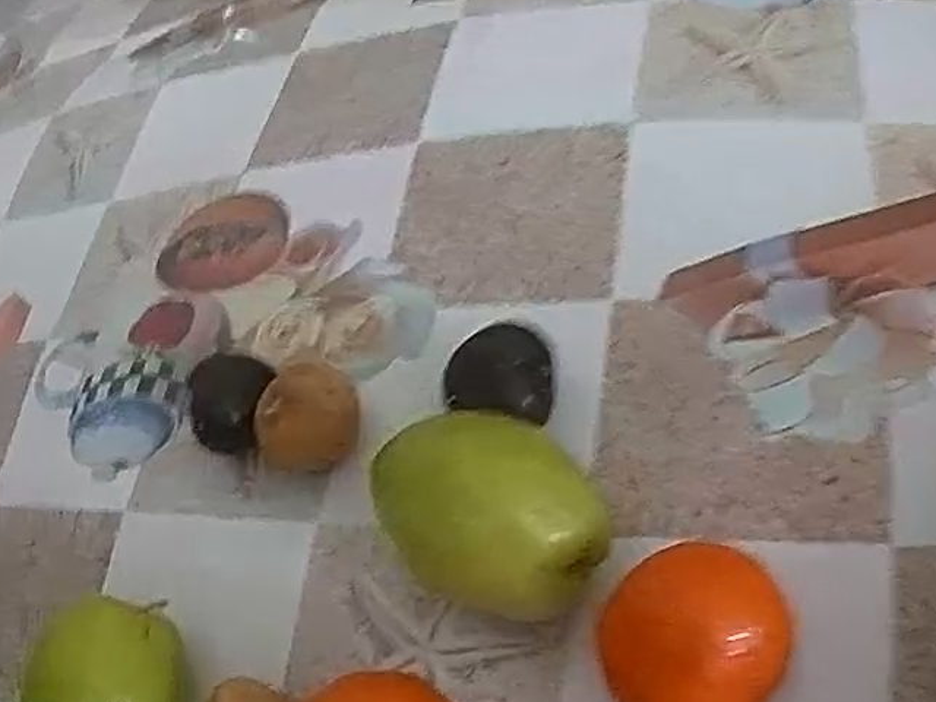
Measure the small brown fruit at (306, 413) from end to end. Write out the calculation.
Actual span ≈ 2.7 cm
Edges: (306, 360), (306, 473)
Span in pixels = 473 - 360 = 113 px
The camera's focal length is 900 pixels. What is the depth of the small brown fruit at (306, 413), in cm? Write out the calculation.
Distance = focal length × actual span / span in pixels = 900 × 2.7 / 113 = 21.5 cm
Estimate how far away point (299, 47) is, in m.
0.300
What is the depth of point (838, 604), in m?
0.177
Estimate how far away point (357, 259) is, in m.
0.245
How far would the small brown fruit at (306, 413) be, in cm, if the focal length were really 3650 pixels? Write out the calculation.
Distance = focal length × actual span / span in pixels = 3650 × 2.7 / 113 = 87.2 cm
